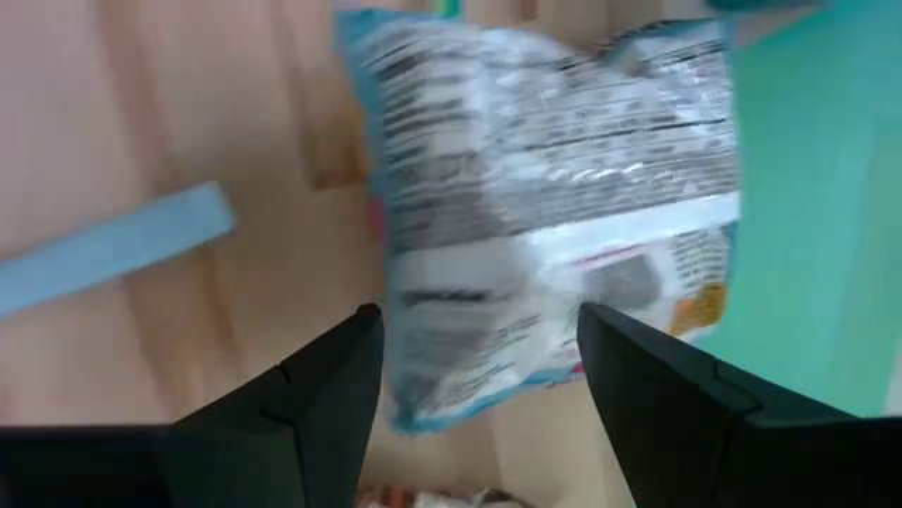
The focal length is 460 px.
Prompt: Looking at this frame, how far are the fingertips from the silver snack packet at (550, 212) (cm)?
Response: ~3 centimeters

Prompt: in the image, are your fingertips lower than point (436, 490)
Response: no

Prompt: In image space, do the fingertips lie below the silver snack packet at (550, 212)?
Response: yes

